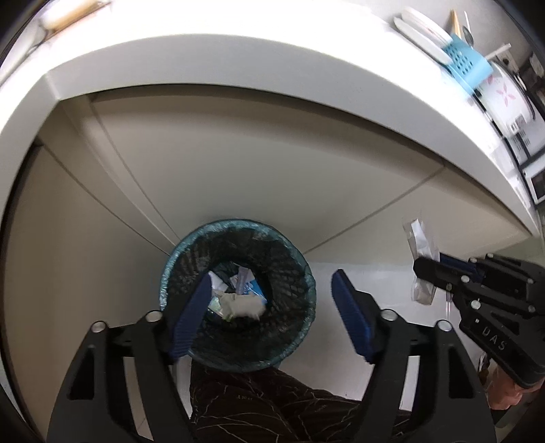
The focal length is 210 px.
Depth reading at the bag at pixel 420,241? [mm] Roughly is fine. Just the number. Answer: 138
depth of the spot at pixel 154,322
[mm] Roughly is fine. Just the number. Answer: 66
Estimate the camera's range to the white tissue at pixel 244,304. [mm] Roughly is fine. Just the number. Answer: 521
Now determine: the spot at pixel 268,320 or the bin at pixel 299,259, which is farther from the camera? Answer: spot at pixel 268,320
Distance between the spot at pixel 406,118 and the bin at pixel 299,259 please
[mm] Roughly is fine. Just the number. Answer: 300
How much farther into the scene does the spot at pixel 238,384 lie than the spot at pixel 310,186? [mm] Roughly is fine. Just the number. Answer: 97
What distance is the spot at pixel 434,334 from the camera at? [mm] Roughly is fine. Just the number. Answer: 63
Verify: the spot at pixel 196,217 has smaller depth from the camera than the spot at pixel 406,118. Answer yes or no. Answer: No.
